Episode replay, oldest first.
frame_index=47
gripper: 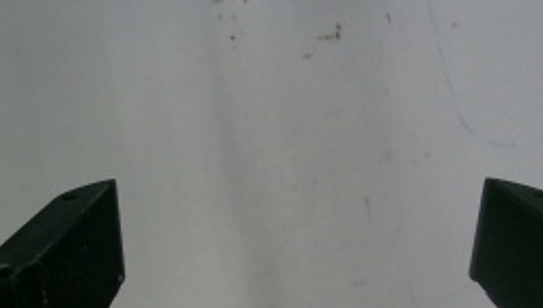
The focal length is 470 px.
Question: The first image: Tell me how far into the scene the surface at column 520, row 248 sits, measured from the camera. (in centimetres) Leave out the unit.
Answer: 8.9

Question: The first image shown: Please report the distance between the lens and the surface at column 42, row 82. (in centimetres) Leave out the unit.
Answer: 23.8

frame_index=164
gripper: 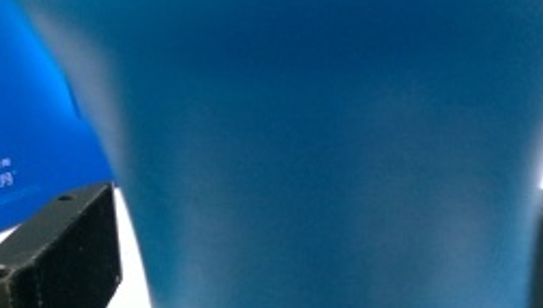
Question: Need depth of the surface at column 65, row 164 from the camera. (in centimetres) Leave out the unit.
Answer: 25.6

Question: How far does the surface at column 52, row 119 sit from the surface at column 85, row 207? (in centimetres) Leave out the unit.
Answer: 18.0

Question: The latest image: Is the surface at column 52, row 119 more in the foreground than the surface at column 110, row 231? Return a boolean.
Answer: false

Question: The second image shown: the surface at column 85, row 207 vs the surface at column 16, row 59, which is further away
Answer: surface at column 16, row 59

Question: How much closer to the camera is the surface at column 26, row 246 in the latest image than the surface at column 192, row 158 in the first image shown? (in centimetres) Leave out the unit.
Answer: 17.4

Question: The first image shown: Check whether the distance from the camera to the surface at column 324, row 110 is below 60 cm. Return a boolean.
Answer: true

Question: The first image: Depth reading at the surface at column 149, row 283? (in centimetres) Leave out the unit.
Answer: 23.6

